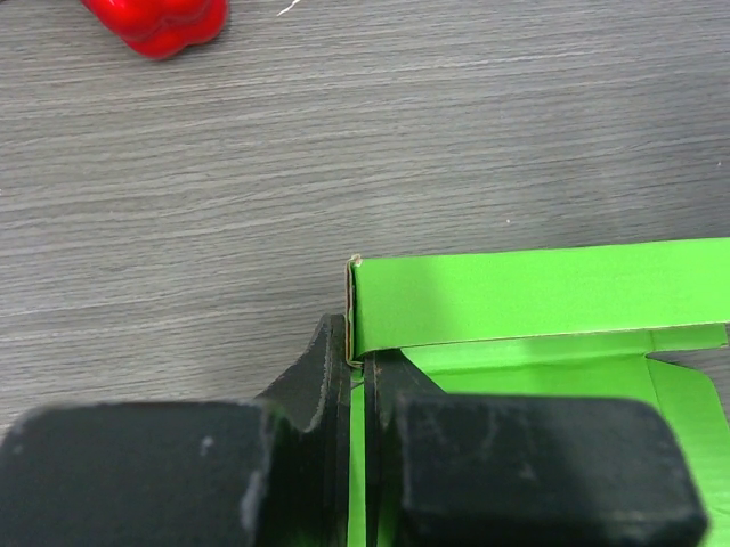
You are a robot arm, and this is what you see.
1. Would moving the gripper 20 centimetres in its pointing direction leave it still before the glossy red pepper at pixel 155,27? Yes or no?
No
2. Operator question: is the glossy red pepper at pixel 155,27 to the gripper's left in this view? Yes or no?
Yes
